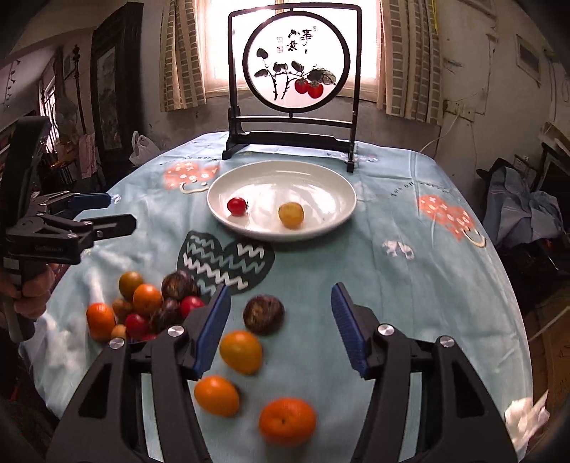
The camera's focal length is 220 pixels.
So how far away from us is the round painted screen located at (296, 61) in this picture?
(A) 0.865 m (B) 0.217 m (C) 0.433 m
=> C
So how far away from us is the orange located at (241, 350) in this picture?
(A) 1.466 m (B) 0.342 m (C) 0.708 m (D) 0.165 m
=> D
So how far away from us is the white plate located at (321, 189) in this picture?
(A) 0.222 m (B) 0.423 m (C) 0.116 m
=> B
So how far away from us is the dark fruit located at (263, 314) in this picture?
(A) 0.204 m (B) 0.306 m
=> A
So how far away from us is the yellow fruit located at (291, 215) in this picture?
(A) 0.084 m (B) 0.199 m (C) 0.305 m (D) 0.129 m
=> C
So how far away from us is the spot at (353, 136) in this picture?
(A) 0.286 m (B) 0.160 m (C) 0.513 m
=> C
